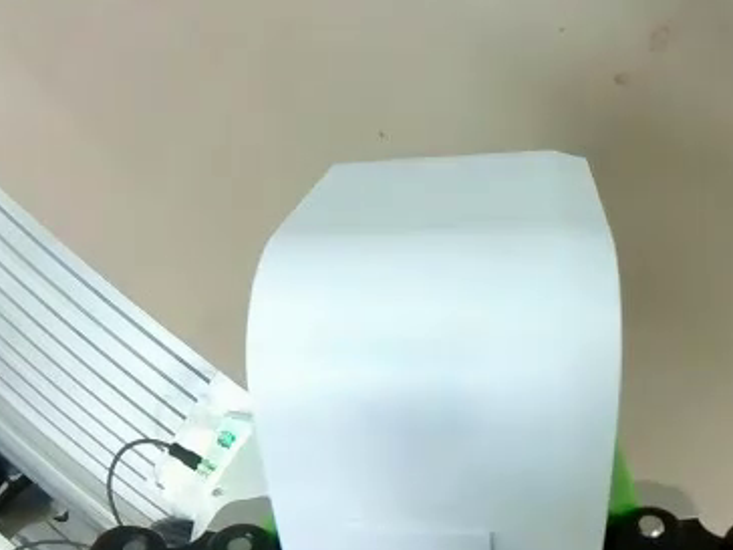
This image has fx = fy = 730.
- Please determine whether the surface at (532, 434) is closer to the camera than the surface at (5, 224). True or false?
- True
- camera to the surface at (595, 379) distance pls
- Approx. 0.084 m
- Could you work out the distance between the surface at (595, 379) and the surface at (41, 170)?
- Approx. 0.382 m
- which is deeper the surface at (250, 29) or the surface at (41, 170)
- The surface at (41, 170)
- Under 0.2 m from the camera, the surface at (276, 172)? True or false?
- False
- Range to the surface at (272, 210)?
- Approx. 0.353 m
